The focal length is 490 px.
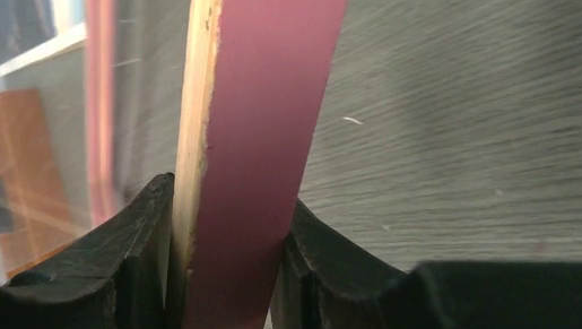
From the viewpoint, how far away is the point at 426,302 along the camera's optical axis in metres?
0.040

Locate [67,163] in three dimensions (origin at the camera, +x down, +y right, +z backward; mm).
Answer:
(-1, -253, -528)

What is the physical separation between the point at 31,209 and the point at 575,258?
0.563m

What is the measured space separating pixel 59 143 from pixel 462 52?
482 millimetres

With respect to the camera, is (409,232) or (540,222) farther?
(409,232)

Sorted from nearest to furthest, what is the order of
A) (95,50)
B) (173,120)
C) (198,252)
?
(198,252) → (173,120) → (95,50)

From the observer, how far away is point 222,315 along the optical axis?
4.23 inches

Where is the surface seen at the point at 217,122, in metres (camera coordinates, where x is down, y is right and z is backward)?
(-0.007, -0.013, -0.083)

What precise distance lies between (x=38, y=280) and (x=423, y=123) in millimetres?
163

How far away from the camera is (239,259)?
0.101m

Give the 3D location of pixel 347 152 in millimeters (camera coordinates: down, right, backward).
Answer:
(-6, 25, -233)

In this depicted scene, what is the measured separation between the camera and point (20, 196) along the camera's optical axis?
21.94 inches

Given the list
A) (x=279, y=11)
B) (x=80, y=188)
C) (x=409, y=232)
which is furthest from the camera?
(x=80, y=188)

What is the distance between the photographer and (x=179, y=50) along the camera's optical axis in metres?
0.313

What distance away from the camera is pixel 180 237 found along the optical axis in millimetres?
105

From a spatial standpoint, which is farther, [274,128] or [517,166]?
[517,166]

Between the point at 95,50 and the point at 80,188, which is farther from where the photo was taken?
the point at 80,188

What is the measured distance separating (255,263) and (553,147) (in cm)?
11.7

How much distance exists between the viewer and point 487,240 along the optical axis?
19.5 centimetres

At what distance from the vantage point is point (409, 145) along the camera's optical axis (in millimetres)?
208

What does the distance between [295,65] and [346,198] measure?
6.41 inches

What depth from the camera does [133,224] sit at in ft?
0.331

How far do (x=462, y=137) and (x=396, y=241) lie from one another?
58mm
